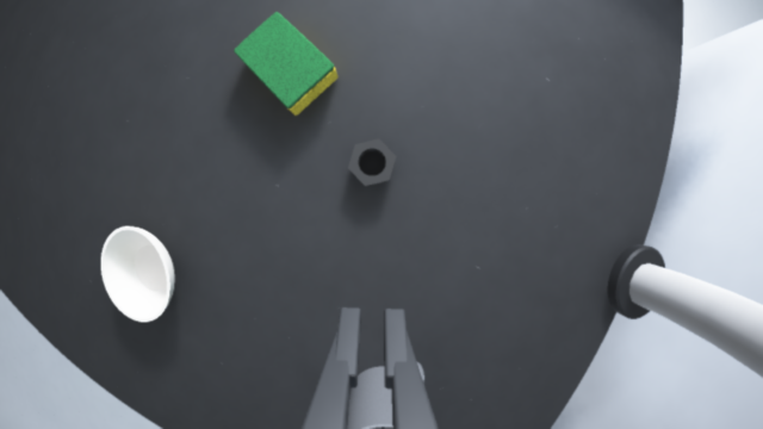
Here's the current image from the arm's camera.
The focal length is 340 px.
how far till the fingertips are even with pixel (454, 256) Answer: Along the tool axis, pixel (454, 256) sits beyond the tool tip by 6.7in.
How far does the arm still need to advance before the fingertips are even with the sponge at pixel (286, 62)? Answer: The approach-axis offset between the TCP and the sponge at pixel (286, 62) is 8.2in.
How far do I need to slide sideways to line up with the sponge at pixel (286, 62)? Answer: The TCP must translate sideways to align with the sponge at pixel (286, 62), by 3.2in left.
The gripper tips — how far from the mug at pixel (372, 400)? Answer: Straight-line range from the fingertips to the mug at pixel (372, 400): 7.2in.
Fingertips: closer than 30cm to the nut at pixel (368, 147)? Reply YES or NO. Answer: YES
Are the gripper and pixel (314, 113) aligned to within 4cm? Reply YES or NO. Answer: NO
